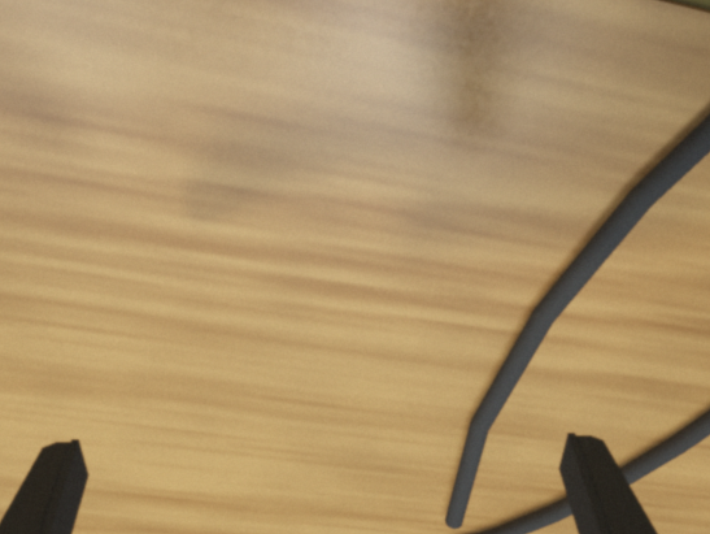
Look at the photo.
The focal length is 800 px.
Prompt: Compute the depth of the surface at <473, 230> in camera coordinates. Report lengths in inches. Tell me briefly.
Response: Close to 7.7 inches.

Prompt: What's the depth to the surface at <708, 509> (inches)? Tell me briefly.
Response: Roughly 10.9 inches.

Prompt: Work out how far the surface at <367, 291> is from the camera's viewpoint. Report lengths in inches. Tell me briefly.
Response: I'd estimate 8.1 inches.

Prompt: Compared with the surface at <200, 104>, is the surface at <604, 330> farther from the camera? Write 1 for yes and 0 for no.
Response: 1

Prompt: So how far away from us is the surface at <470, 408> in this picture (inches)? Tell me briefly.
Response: Estimated at 9.3 inches.

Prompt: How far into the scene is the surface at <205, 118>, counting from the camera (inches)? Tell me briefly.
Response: Estimated at 6.8 inches.

